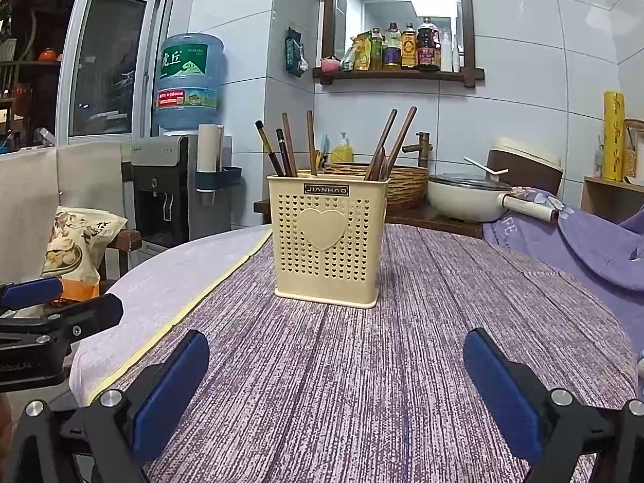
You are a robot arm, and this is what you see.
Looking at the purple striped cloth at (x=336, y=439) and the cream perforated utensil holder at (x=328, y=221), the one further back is the cream perforated utensil holder.
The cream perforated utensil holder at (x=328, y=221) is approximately 5.2 inches in width.
